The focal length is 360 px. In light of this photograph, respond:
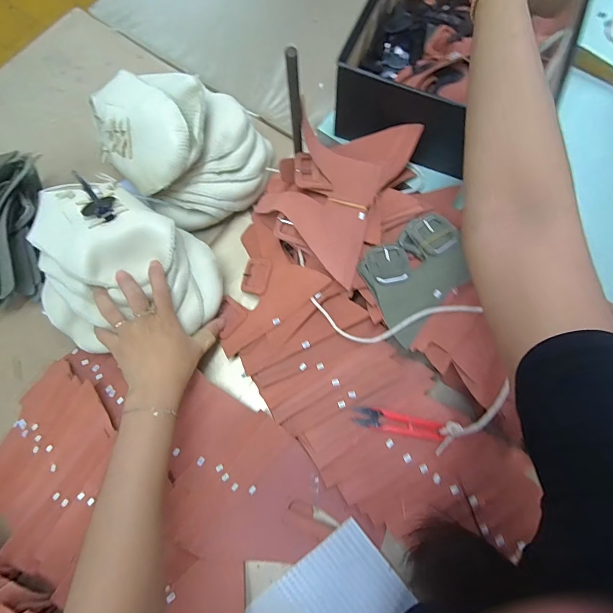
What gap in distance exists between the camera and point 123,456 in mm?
322

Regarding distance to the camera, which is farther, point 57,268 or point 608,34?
point 608,34

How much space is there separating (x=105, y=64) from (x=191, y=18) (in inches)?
6.60

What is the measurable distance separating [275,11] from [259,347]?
0.582m

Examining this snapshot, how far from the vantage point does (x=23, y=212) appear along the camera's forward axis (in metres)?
0.473

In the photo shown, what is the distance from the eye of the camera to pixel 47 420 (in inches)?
17.10

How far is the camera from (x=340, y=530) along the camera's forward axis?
39.9 cm

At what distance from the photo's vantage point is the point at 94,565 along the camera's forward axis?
0.269 meters

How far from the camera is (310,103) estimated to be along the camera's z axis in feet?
1.862

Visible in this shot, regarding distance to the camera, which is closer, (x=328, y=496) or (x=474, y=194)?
(x=474, y=194)

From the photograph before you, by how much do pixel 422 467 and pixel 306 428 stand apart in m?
0.133

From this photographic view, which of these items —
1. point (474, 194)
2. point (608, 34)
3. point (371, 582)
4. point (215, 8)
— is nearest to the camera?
point (474, 194)

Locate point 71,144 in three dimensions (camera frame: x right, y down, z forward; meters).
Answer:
(-0.367, -0.253, 0.562)

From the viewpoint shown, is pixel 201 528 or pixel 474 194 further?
pixel 201 528

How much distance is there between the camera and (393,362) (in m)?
0.422

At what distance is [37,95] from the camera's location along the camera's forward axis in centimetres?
59.7

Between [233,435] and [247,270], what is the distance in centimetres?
21.1

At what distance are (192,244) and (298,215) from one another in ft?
0.460

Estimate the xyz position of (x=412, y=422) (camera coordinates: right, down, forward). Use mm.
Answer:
(117, 128, 398)

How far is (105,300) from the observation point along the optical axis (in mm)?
395

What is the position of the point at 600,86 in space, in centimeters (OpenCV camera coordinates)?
(42.9, -32.0, 52.5)

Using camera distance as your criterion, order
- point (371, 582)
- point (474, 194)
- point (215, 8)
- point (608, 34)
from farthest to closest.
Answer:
point (215, 8) > point (608, 34) > point (371, 582) > point (474, 194)

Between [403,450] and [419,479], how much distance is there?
0.033m
